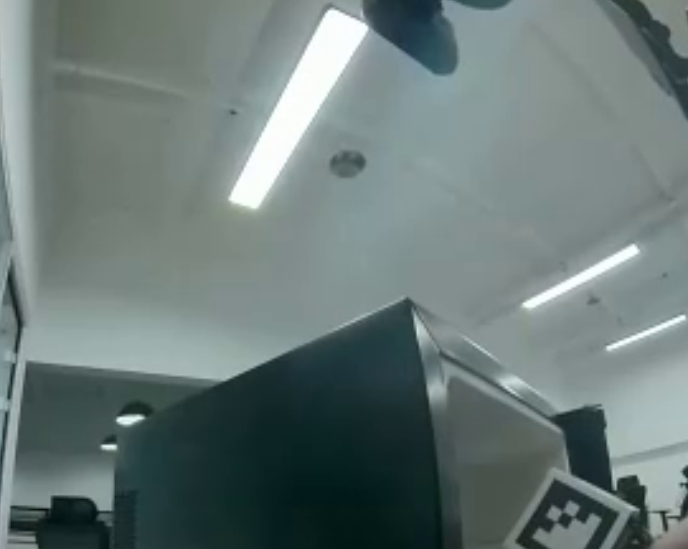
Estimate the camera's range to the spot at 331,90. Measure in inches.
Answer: About 76.2 in.
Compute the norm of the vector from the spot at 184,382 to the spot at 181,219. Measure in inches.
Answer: About 53.5 in.
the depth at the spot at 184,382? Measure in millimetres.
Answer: About 2701 mm.
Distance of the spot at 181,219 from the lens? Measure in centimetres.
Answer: About 305.4 cm.
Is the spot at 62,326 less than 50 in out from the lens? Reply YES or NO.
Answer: NO.
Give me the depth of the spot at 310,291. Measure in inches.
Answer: About 153.8 in.
